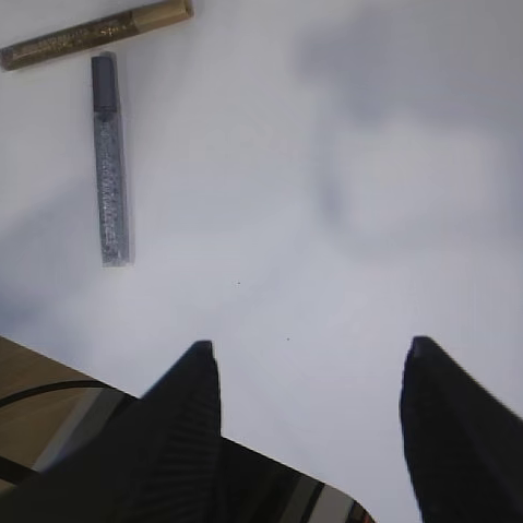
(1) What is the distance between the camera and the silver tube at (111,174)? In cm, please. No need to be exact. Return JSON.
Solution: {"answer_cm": 34}
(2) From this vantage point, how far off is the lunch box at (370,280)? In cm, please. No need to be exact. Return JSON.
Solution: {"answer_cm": null}
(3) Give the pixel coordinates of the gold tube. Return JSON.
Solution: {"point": [93, 35]}
